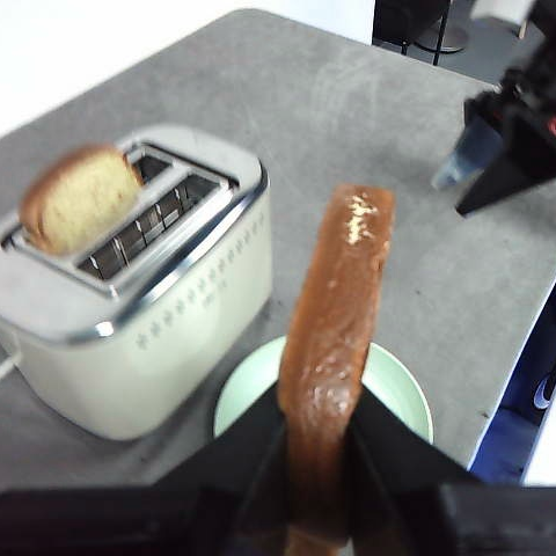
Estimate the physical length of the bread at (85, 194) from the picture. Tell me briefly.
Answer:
Looks like 9.9 cm.
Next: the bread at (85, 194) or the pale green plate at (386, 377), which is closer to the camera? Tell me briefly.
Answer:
The bread, by the look of it.
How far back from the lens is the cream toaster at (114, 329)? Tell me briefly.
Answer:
36.4 cm.
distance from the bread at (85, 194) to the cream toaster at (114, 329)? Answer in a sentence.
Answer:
That's roughly 12.4 cm.
